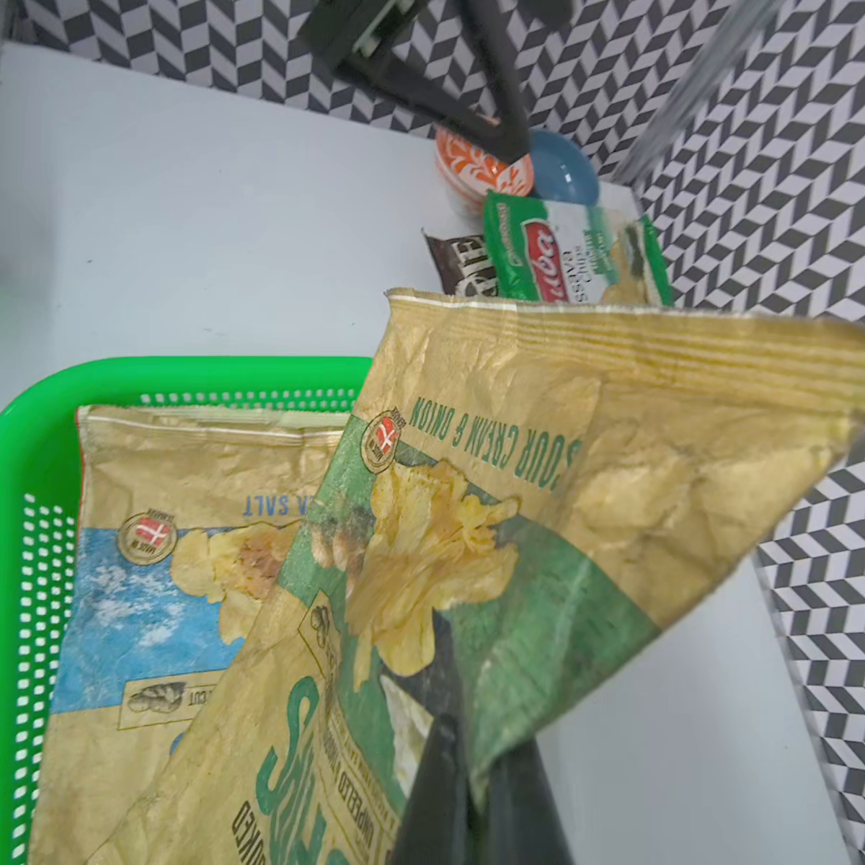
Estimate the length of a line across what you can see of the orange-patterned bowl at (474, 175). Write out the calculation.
Real span: about 11.1 cm
Edge pixels: (438, 166), (526, 195)
Span in the image = sqrt((526 - 438)^2 + (195 - 166)^2) = 93 px
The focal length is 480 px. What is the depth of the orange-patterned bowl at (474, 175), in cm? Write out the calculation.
Depth = focal length * real span / span in the image = 480 * 11.1 / 93 = 57.3 cm
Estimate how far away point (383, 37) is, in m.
0.182
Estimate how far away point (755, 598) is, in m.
0.549
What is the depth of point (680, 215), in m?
0.636
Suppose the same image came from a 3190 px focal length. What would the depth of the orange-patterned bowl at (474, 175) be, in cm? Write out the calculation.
Depth = focal length * real span / span in the image = 3190 * 11.1 / 93 = 380.7 cm
